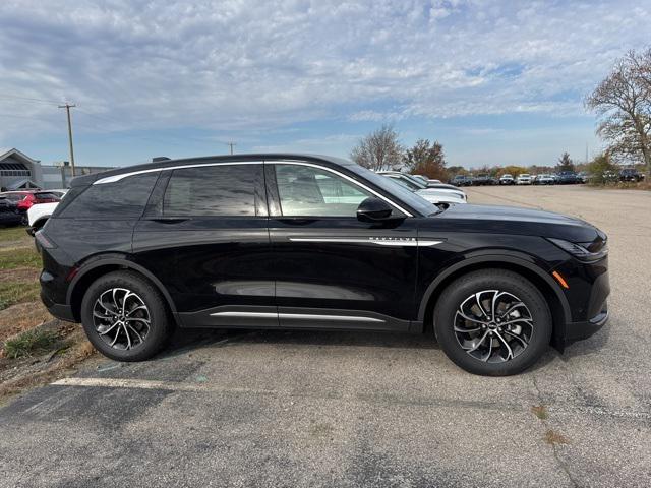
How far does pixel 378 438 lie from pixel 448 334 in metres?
1.08

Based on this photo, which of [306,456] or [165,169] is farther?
[165,169]

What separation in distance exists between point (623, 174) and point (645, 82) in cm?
885

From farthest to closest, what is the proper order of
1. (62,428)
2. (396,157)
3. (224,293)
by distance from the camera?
(396,157) > (224,293) > (62,428)

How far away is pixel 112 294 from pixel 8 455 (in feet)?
4.85

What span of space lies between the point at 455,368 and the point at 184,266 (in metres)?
2.43

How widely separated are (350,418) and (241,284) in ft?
4.64

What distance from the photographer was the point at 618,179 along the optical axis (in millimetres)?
40562

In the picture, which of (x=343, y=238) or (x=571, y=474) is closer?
(x=571, y=474)

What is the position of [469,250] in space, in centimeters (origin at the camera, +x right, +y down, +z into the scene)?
(110, 5, 332)

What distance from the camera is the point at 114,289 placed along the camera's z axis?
3844 millimetres

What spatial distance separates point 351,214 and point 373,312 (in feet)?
2.69

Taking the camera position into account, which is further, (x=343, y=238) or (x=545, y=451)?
(x=343, y=238)

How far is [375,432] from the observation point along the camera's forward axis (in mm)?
2785

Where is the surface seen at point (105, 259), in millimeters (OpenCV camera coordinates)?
(-1927, 138, 3799)

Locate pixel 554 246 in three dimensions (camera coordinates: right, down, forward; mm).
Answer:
(1733, 19, 3279)

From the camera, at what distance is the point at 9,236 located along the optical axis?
1464 cm

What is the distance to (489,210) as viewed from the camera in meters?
3.92

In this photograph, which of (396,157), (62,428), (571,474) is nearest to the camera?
(571,474)

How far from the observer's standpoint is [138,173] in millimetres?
3977

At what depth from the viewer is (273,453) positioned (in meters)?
2.61

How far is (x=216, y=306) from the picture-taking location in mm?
3744

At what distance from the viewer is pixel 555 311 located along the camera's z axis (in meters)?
3.38
